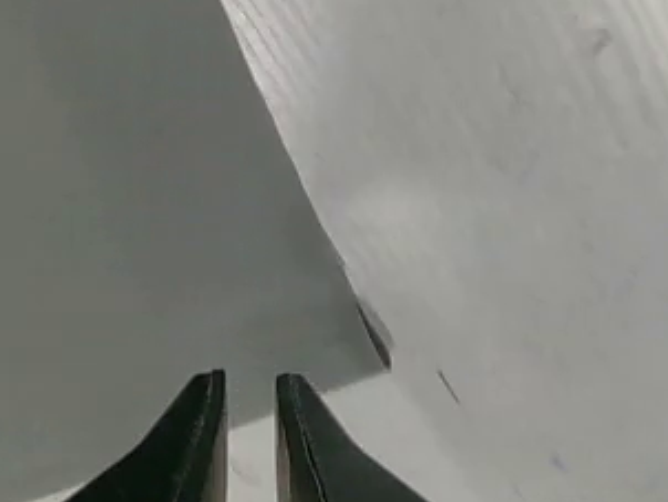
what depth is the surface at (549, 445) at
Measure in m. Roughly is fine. 0.21 metres.
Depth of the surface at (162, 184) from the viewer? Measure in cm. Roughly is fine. Looks like 18 centimetres.
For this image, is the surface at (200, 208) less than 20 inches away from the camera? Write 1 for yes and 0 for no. 1
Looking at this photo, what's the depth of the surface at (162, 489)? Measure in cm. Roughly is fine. Somewhere near 9 centimetres.
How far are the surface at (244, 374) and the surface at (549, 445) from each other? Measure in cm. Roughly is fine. My estimate is 7 centimetres.
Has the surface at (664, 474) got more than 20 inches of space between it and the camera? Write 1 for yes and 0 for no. 0
